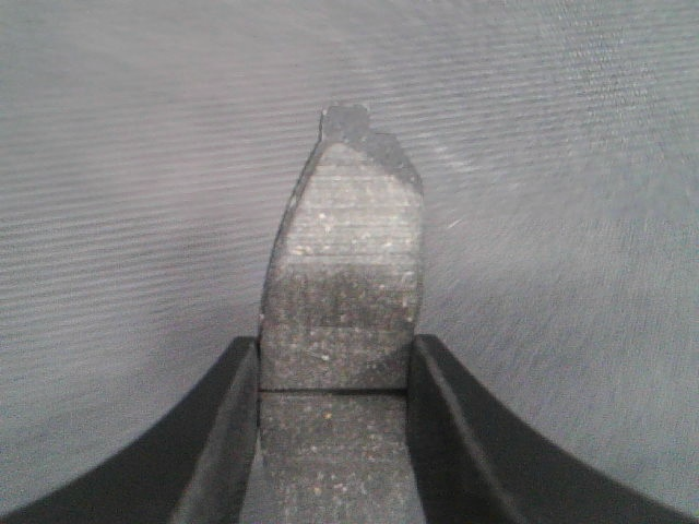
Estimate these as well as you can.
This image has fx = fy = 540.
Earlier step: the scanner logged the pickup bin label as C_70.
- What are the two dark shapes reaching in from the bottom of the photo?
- gripper fingers
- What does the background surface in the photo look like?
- plain grey, faintly lined surface
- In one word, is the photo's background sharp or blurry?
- blurry
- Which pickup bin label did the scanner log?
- C_70
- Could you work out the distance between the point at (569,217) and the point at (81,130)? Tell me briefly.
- approx 154 mm
